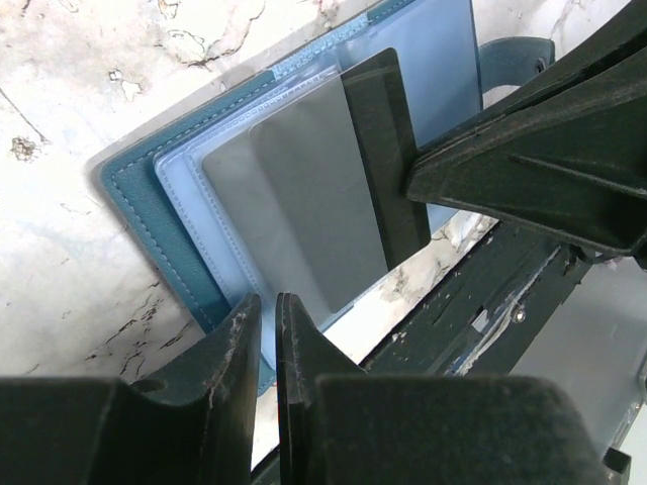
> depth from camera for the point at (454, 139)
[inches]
6 in
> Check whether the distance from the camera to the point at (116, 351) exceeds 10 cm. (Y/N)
Y
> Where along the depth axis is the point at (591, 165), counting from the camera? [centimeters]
15 cm
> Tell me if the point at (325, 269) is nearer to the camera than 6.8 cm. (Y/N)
N
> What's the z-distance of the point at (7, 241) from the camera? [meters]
0.10 m
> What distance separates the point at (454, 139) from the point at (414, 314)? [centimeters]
11 cm
